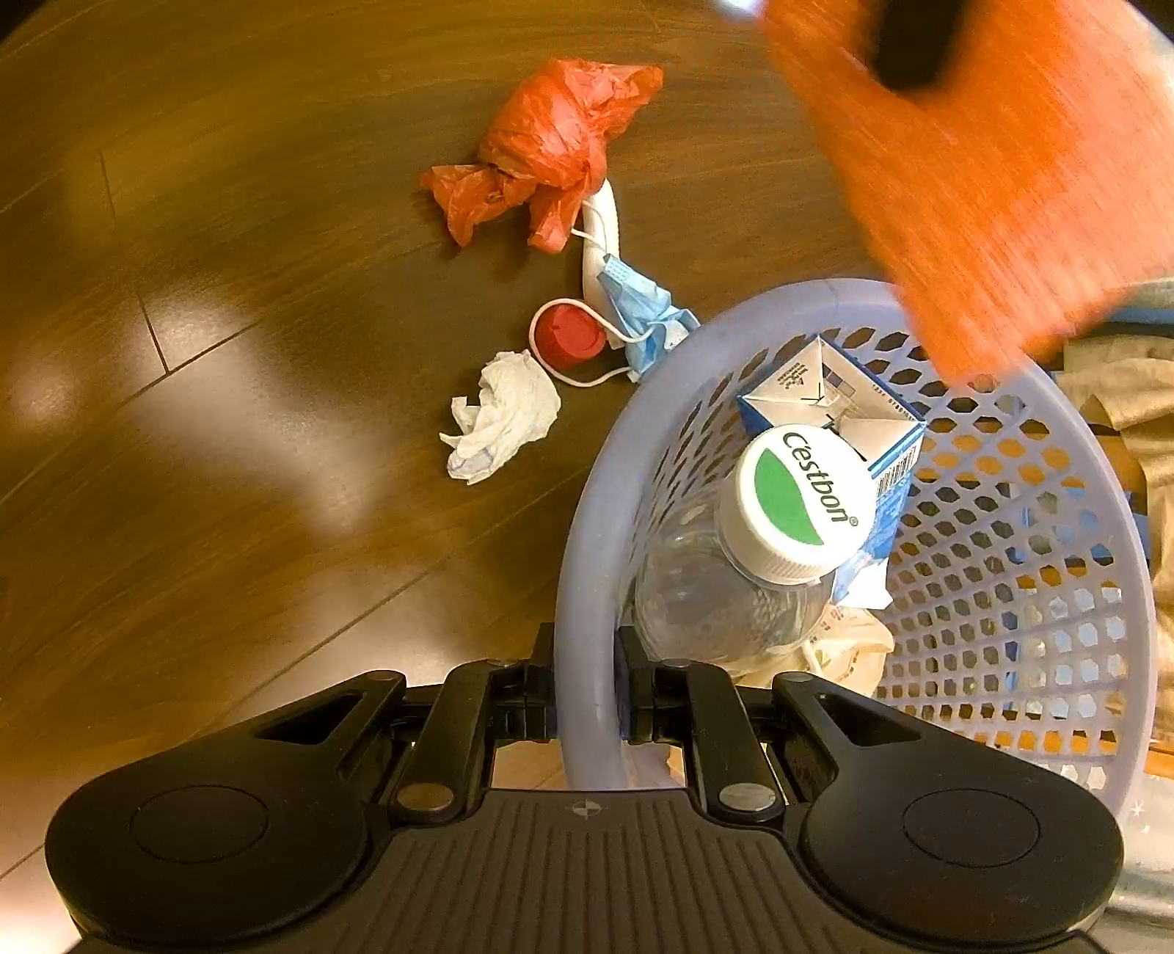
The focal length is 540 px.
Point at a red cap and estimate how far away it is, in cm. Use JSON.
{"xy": [569, 336], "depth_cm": 27.0}
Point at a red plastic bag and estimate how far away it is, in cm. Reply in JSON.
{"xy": [544, 150], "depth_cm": 22.8}
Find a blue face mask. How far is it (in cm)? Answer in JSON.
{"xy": [646, 310], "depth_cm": 25.8}
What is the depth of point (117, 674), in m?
0.186
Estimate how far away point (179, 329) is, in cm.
20.1
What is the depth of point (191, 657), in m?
0.206
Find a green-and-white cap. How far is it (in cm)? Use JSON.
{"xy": [797, 508], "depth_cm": 9.3}
